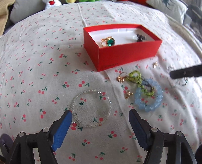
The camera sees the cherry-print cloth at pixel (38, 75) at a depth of 166 mm.
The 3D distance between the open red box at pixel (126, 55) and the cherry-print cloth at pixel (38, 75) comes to 192 mm.
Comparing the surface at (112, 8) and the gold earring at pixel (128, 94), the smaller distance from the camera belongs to the gold earring at pixel (128, 94).
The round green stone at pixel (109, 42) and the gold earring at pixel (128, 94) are 104 mm apart.
